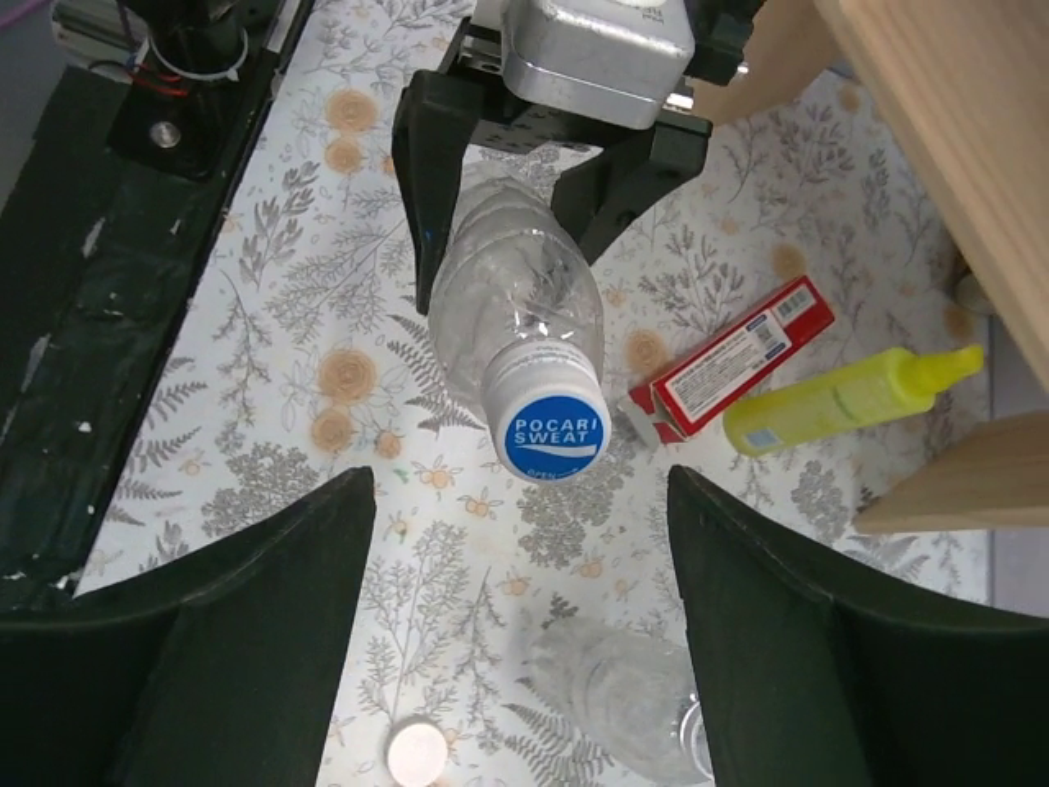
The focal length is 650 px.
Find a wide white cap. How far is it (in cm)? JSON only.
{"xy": [544, 405], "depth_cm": 15.2}
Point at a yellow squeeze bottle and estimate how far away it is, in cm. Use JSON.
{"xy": [894, 384], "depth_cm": 38.0}
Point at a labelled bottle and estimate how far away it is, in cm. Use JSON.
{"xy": [515, 302], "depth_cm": 17.8}
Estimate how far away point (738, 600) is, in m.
0.10
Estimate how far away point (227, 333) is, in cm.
43.9
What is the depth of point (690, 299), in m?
0.56
